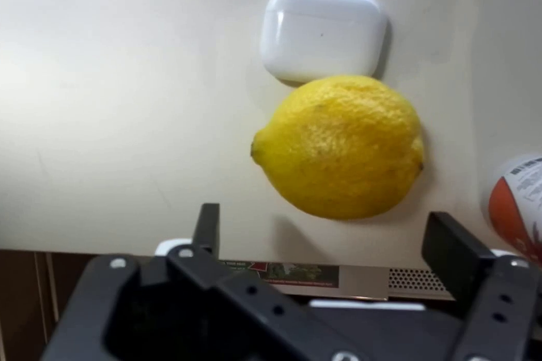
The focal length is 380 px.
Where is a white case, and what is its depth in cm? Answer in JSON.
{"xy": [322, 38], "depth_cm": 18.5}
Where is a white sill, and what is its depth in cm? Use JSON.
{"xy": [81, 159], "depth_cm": 23.2}
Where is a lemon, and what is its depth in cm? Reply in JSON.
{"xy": [339, 150], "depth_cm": 15.3}
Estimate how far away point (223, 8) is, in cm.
20.3
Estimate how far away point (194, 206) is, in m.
0.23
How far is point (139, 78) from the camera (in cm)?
21.7
